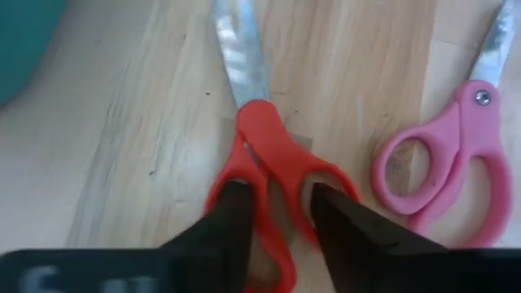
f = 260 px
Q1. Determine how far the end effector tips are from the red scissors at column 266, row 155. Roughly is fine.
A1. About 3 centimeters

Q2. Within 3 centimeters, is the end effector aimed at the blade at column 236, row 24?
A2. No

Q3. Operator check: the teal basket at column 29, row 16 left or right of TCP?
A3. Left

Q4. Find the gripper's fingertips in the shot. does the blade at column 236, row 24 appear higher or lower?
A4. Higher

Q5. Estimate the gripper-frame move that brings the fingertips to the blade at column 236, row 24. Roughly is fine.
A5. Left: 2 centimeters; up: 6 centimeters; forward: 1 centimeter

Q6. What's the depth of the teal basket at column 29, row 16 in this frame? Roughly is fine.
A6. About 9 centimeters

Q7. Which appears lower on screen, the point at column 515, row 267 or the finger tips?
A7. The point at column 515, row 267

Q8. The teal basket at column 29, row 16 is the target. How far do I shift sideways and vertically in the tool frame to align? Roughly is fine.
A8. Left: 9 centimeters; up: 7 centimeters

